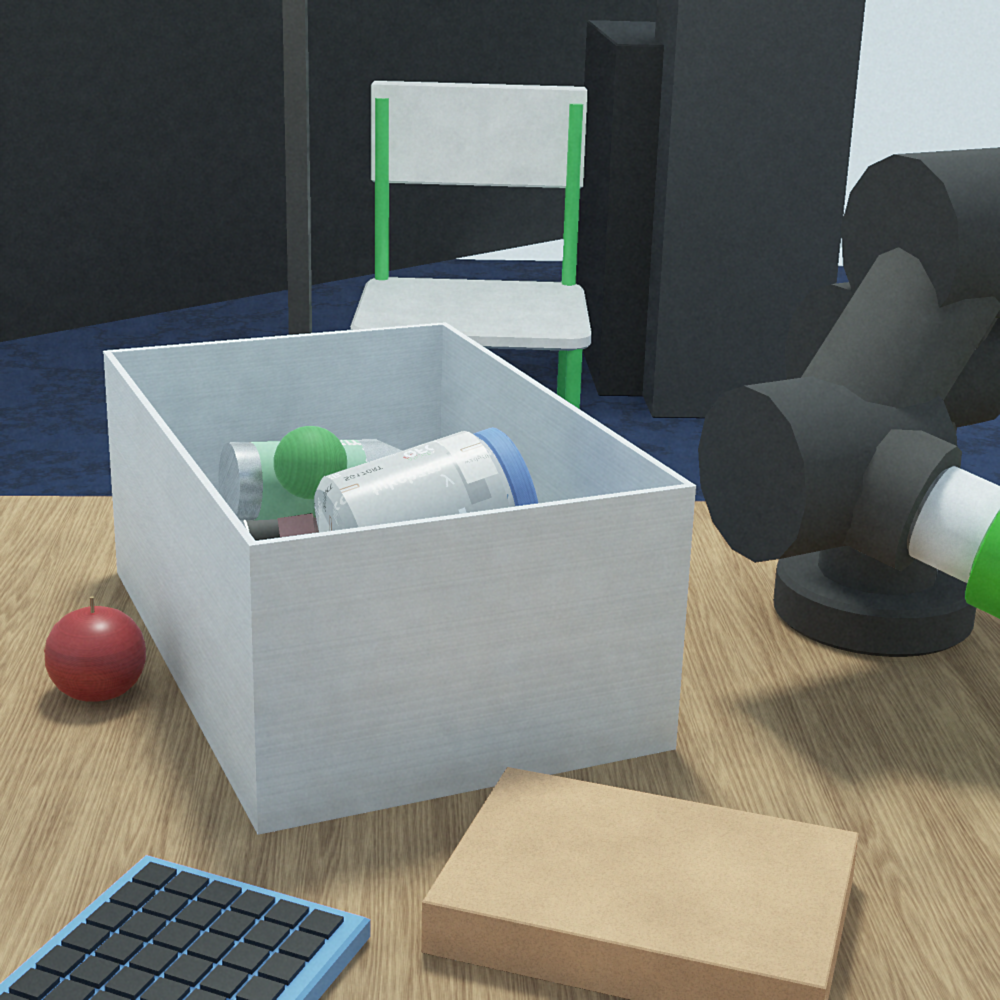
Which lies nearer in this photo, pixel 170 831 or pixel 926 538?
pixel 170 831

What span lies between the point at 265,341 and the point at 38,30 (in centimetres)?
346.3

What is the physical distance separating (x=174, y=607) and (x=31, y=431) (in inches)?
113.78

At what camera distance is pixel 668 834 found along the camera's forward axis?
838 mm

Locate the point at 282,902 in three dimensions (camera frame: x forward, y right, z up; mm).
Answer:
(796, -107, -197)

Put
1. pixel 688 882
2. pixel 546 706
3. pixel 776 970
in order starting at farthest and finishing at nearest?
pixel 546 706
pixel 688 882
pixel 776 970

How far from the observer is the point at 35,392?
159.16 inches

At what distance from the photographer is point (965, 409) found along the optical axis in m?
1.08

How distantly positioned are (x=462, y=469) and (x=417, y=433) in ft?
1.04

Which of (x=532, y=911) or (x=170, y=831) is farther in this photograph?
(x=170, y=831)

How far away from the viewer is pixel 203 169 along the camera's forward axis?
4.77m

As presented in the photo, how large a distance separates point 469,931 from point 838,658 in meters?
0.42

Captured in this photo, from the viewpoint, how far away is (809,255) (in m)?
3.86

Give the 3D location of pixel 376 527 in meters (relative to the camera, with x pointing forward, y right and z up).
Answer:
(0.849, -0.065, -0.014)

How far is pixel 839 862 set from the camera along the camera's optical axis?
81.8cm

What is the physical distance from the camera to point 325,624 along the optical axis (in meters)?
0.85

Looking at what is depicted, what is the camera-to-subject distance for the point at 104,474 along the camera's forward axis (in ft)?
11.51
